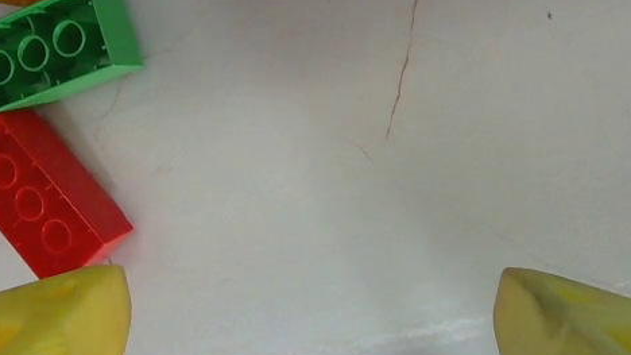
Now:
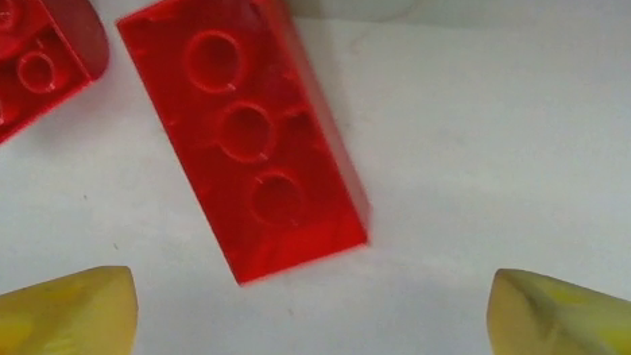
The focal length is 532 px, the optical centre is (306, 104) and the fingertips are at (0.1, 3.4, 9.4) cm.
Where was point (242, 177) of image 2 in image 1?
[37, 230]
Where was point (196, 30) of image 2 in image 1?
out of view
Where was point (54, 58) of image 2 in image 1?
out of view
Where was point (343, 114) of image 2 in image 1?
[105, 177]
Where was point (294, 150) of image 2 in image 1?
[56, 204]
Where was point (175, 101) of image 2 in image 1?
out of view
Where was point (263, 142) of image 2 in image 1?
[40, 206]
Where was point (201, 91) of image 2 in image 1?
[1, 189]
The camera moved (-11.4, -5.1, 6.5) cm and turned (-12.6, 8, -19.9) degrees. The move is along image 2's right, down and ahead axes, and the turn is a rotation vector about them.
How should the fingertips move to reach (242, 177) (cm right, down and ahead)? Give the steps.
Match in image 1: (37, 230)
Lens distortion: small
Corrected for the turn = (37, 230) rotated by (12.6, -8, 19.9) degrees = (-69, -1)
Parallax in x = -69 - 242 = -311 px
Pixels from centre = -69 - 306 = -375 px
Depth = (focal length * move right - pixels from centre * move ahead) / parallax = (532 * (-11.4) - (-375) * 6.5) / (-311) = (-6064.8 - (-2437.5)) / (-311) = -3627.3 / (-311) = 11.7 cm
Right of the camera = (x - centre x) * depth / focal length = (242 - 306) * 11.7 / 532 = -1.4 cm
Down from the camera = (y - centre y) * depth / focal length = (177 - 104) * 11.7 / 532 = 1.6 cm
From the fingertips = (right, down, depth) - fingertips = (-1.4, 1.6, 11.7) - (0.1, 3.4, 9.4) = (-1.5, -1.8, 2.3) cm
Is that point where the fingertips would close? no
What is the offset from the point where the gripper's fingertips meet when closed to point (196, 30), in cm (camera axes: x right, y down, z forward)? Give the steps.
Match in image 1: out of view, so can't triangulate
Depth by eye ~ 11.0 cm
Right of the camera = (x - centre x) * depth / focal length = (196 - 306) * 11.0 / 532 = -2.3 cm
Down from the camera = (y - centre y) * depth / focal length = (30 - 104) * 11.0 / 532 = -1.5 cm
From the fingertips = (right, down, depth) - fingertips = (-2.3, -1.5, 11.0) - (0.1, 3.4, 9.4) = (-2.4, -4.9, 1.6) cm
Is that point where the fingertips would close? no
